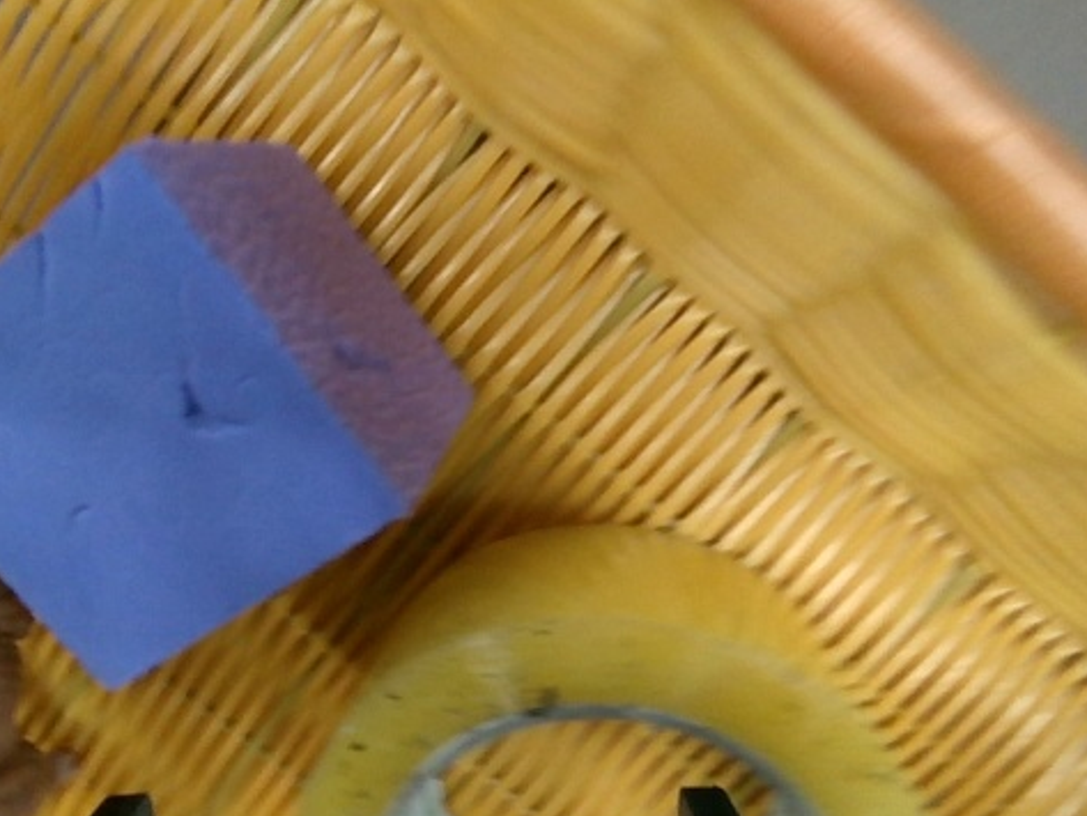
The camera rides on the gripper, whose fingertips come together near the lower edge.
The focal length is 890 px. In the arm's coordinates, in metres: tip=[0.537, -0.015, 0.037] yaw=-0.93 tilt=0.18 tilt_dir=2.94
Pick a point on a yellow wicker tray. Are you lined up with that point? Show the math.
Yellow wicker tray: at (777, 297)
Going straight down, the gripper lands at: (420, 803)
Error right in the picture ≈ 0.060 m
Error up in the picture ≈ 0.090 m
Picture right, in the arm's axes = (cos(yaw), sin(yaw)) = (cos(-0.93), sin(-0.93)) = (0.598, -0.802)
Picture up, in the arm's axes = (-sin(yaw), cos(yaw)) = (0.802, 0.598)
Move = error right × picture right + error up × picture up = 0.060 × (0.598, -0.802) + 0.090 × (0.802, 0.598) = (0.108, 0.006) m
New position = tip + move = (0.537, -0.015) + (0.108, 0.006) = (0.645, -0.009) m
Distance to move = √(0.108² + 0.006²) = 0.108 m
Lined up (within 0.02 m)? 0.108 ≥ 0.02, so no
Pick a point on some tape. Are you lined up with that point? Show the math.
Tape: at (644, 626)
Going straight down, the gripper lands at: (420, 803)
Error right in the picture ≈ 0.039 m
Error up in the picture ≈ 0.041 m
Picture right, in the arm's axes = (cos(yaw), sin(yaw)) = (cos(-0.93), sin(-0.93)) = (0.598, -0.802)
Picture up, in the arm's axes = (-sin(yaw), cos(yaw)) = (0.802, 0.598)
Move = error right × picture right + error up × picture up = 0.039 × (0.598, -0.802) + 0.041 × (0.802, 0.598) = (0.056, -0.007) m
New position = tip + move = (0.537, -0.015) + (0.056, -0.007) = (0.593, -0.022) m
Distance to move = √(0.056² + (-0.007)²) = 0.056 m
Lined up (within 0.02 m)? 0.056 ≥ 0.02, so no
